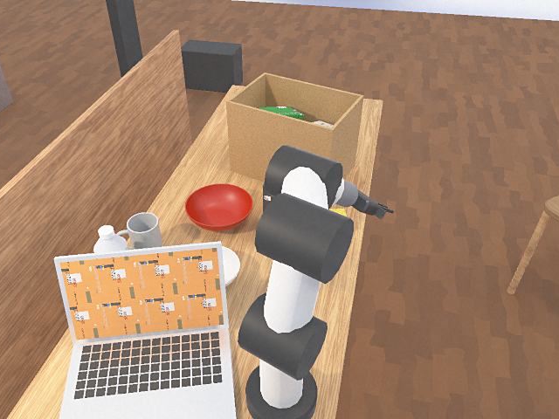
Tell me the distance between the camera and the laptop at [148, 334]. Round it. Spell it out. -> ninety-six centimetres
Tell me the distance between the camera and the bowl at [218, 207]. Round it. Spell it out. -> one hundred twenty-eight centimetres
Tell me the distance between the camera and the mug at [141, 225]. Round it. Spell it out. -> one hundred fifteen centimetres
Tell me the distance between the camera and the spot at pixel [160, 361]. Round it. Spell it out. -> ninety-two centimetres
